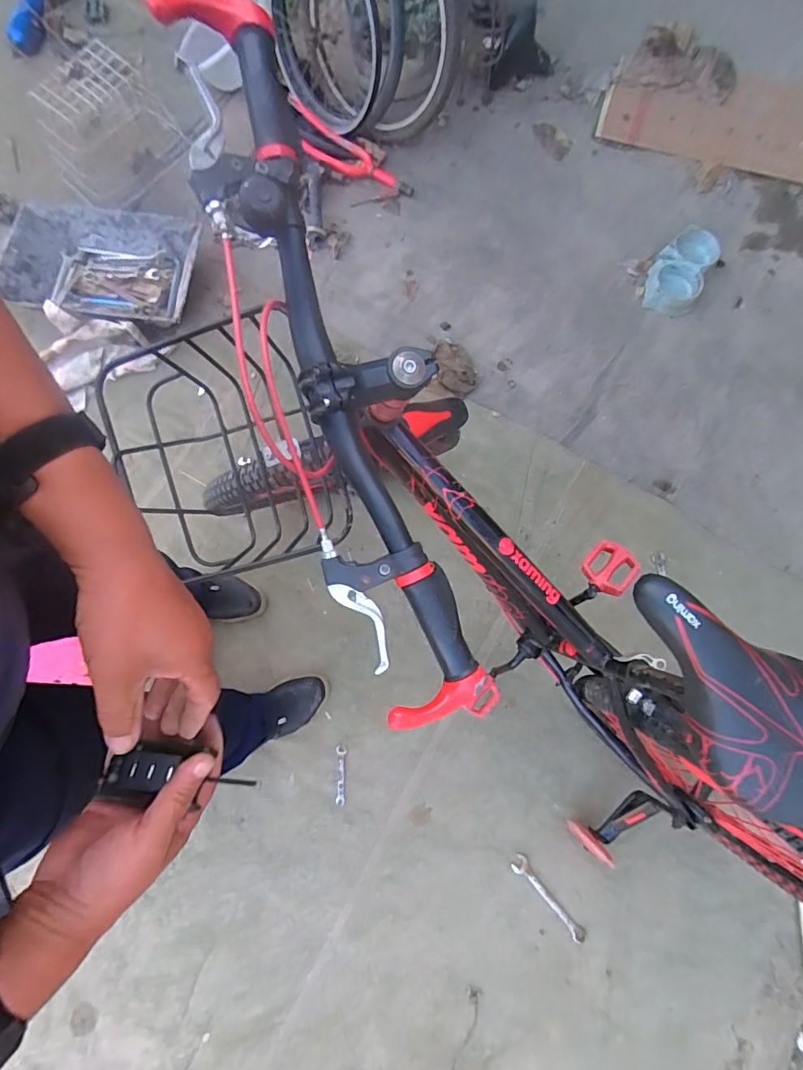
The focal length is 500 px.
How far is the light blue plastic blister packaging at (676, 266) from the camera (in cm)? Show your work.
Edges: (703, 229), (657, 312)
Actual span across the line of sight ~ 24.0 cm
Apparent span = sqrt((703 - 657)**2 + (312 - 229)**2) = 95 px
Depth = focal length * actual span / apparent span = 500 * 24.0 / 95 = 126.3 cm
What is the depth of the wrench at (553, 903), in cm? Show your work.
Edges: (514, 857), (584, 941)
Actual span across the line of sight ~ 21.7 cm
Apparent span = sqrt((584 - 514)**2 + (941 - 857)**2) = 109 px
Depth = focal length * actual span / apparent span = 500 * 21.7 / 109 = 99.5 cm
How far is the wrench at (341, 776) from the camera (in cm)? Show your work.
Edges: (341, 745), (340, 807)
Actual span across the line of sight ~ 13.1 cm
Apparent span = sqrt((341 - 340)**2 + (807 - 745)**2) = 62 px
Depth = focal length * actual span / apparent span = 500 * 13.1 / 62 = 105.6 cm
